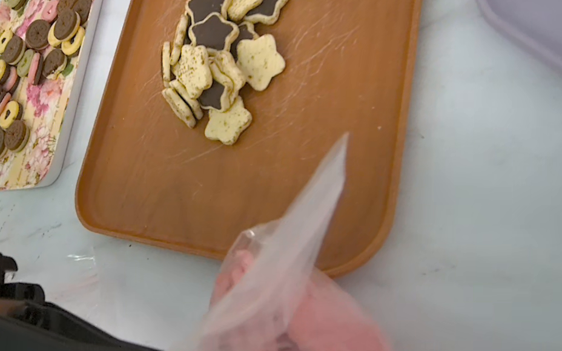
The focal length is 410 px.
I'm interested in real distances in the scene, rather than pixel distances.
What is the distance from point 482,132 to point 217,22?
148 millimetres

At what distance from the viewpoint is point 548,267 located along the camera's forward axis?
0.190 metres

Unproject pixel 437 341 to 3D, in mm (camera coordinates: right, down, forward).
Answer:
(59, 63, 192)

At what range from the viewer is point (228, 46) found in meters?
0.255

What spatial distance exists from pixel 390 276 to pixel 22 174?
326mm

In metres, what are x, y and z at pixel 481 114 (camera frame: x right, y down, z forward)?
(0.082, -0.025, 0.217)

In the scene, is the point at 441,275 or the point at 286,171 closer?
the point at 441,275

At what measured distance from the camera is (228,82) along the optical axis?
24.6 centimetres

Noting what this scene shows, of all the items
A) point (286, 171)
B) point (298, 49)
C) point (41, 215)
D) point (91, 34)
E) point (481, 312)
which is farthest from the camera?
point (91, 34)

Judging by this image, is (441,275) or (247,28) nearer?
(441,275)

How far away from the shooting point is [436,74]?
0.231m

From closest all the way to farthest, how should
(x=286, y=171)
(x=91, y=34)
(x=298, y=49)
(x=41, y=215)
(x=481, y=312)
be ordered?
(x=481, y=312), (x=286, y=171), (x=298, y=49), (x=41, y=215), (x=91, y=34)

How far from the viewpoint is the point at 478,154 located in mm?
212

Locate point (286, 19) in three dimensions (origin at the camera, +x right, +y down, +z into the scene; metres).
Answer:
(0.000, -0.093, 0.277)

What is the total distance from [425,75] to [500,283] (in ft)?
0.312

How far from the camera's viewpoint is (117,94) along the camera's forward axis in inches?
12.66

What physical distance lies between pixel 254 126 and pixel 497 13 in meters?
0.122

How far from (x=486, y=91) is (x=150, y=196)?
19.0 centimetres

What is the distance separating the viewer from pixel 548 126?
20.7 centimetres

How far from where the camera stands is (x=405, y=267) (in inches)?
8.09

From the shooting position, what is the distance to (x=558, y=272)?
189 mm

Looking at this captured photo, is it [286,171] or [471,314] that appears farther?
[286,171]

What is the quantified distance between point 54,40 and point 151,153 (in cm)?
19.9
